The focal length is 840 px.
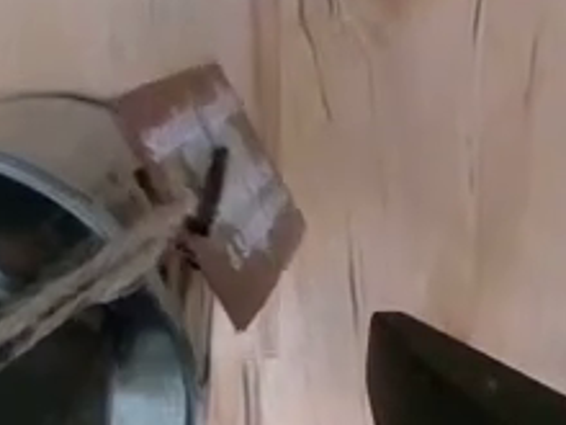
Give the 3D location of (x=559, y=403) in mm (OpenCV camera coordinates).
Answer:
(25, 18, 82)

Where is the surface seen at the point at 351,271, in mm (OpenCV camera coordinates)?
(15, 13, 195)

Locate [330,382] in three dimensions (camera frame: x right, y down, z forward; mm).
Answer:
(10, 40, 200)

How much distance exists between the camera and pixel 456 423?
83 millimetres

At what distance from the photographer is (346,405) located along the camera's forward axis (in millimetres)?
201

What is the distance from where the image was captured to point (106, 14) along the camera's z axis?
0.597 feet

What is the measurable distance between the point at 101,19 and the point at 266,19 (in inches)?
1.44

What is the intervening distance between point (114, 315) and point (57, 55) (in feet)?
0.316

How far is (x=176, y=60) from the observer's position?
18.4 centimetres

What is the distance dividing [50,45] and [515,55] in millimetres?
102

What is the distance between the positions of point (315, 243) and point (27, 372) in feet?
0.382

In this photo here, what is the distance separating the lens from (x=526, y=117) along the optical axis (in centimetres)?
19.0

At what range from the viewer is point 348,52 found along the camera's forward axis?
186mm

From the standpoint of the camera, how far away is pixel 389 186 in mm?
192

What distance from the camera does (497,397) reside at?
82 mm

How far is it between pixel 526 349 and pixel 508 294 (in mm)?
14

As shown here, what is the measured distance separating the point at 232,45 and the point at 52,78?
0.041 metres

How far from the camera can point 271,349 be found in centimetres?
19.7
